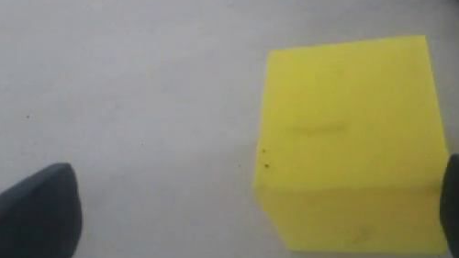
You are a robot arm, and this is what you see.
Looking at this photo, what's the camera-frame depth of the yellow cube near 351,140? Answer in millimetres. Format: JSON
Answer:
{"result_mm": 147}
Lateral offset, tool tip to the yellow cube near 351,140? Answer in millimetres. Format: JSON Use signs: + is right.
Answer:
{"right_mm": 27}
